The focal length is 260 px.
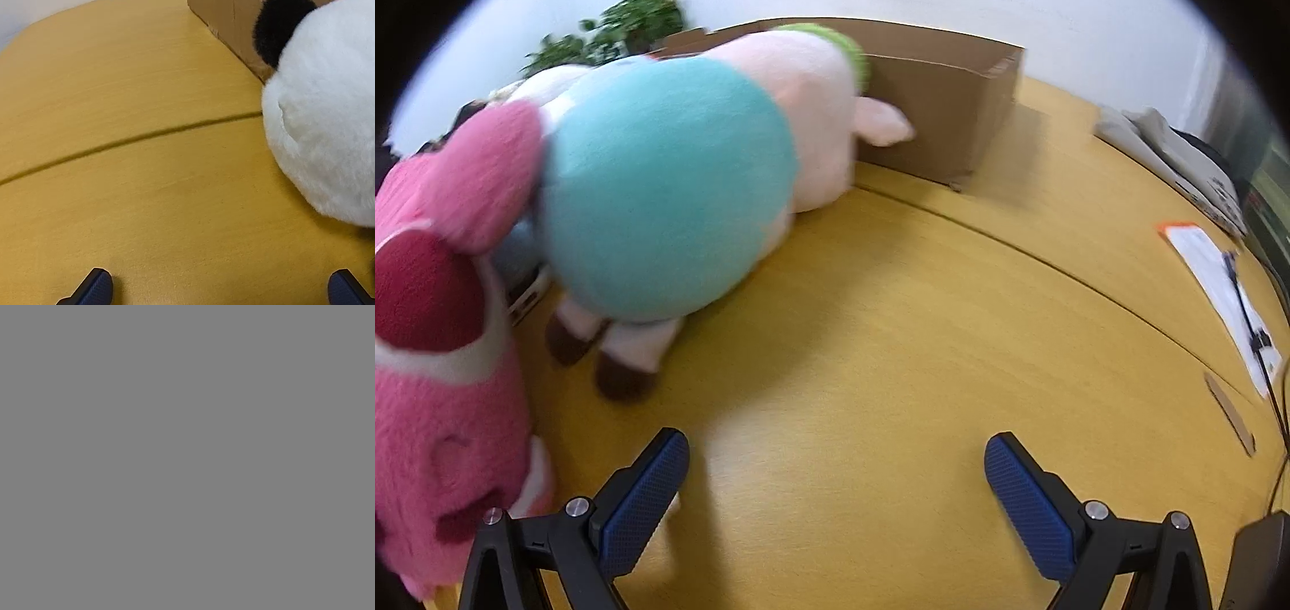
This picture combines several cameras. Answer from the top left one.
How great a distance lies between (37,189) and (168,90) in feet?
0.451

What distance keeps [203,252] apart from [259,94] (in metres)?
0.148

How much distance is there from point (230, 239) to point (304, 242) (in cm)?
3.9

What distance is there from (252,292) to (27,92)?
1.091 ft

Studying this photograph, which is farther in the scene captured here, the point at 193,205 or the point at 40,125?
the point at 40,125

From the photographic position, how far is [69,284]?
11.3cm

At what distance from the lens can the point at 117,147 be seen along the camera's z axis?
182 mm

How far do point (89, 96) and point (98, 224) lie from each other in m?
0.151

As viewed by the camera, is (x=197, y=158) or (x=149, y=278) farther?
(x=197, y=158)

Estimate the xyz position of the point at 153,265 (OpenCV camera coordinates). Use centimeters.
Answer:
(-1.8, 5.5, 11.8)

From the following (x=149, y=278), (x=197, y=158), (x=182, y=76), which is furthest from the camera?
(x=182, y=76)

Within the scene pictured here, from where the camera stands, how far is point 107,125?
202 millimetres

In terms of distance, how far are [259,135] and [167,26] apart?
29.5 centimetres

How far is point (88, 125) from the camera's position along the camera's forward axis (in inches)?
8.17

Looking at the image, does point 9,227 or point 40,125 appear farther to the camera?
point 40,125

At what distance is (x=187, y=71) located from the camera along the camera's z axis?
0.832ft

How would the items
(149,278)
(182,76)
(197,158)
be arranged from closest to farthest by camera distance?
(149,278)
(197,158)
(182,76)

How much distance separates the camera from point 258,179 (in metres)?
0.149

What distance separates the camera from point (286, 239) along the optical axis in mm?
119

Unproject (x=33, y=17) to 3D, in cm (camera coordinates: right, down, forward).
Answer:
(-57.7, -51.6, 73.5)

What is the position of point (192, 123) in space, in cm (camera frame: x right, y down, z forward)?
(0.4, -2.2, 19.2)

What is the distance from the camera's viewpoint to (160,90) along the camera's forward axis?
23.1cm

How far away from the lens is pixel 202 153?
16.8 cm
